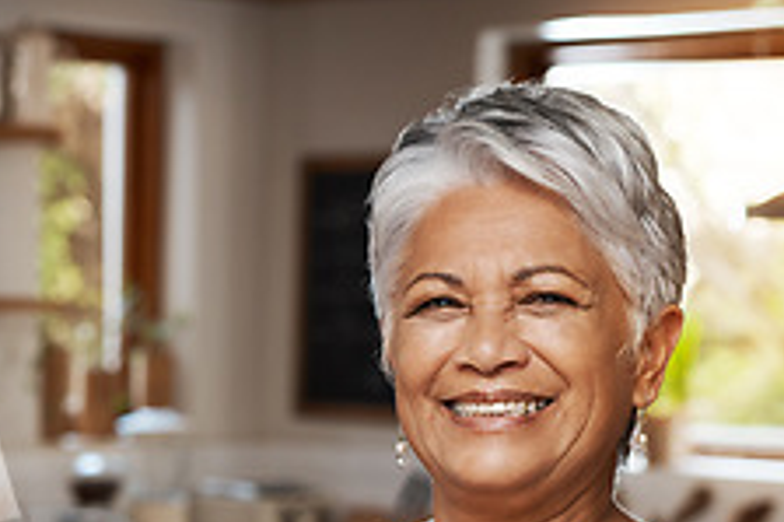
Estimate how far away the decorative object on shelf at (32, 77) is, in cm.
609.4
